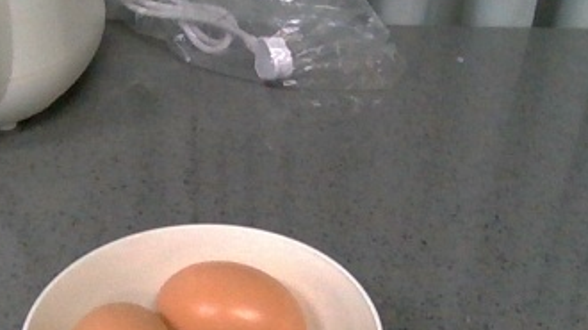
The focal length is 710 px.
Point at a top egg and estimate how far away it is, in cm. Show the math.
Location: (230, 316)
Endpoints: (165, 319), (302, 309)
Size in pixels = sqrt((302 - 165)^2 + (319 - 309)^2) = 137 px
Actual size ≈ 4.9 cm
Depth = focal length * actual size / size in pixels = 710 * 4.9 / 137 = 25.4 cm
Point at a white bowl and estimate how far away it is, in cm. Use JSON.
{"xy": [127, 268], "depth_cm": 27.0}
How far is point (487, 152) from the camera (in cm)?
43.9
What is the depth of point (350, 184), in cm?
40.5
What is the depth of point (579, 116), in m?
0.482
